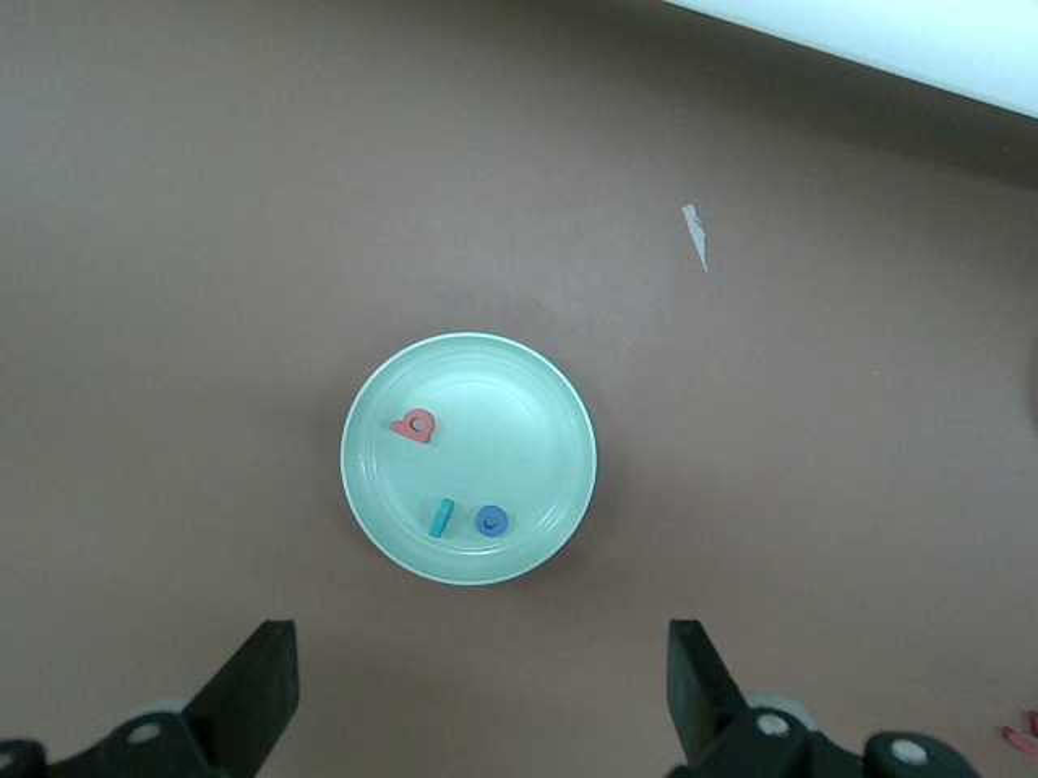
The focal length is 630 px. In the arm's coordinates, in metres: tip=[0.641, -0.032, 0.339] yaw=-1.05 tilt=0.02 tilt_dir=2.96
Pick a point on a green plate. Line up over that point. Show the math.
Green plate: pixel (510, 446)
Spot straight below the gripper: (518, 427)
Offset right in the image ≈ -0.007 m
Offset up in the image ≈ -0.014 m
Image right, in the arm's axes = (cos(yaw), sin(yaw)) = (cos(-1.05), sin(-1.05)) = (0.498, -0.867)
Image up, in the arm's axes = (-sin(yaw), cos(yaw)) = (0.867, 0.498)
Move = offset right · image right + offset up · image up = -0.007 · (0.498, -0.867) + (-0.014) · (0.867, 0.498) = (-0.016, -0.001) m
New position = tip + move = (0.641, -0.032) + (-0.016, -0.001) = (0.625, -0.033) m
Length of the move = √((-0.016)² + (-0.001)²) = 0.016 m
Already lined up (within 0.02 m)? 0.016 < 0.02, so yes
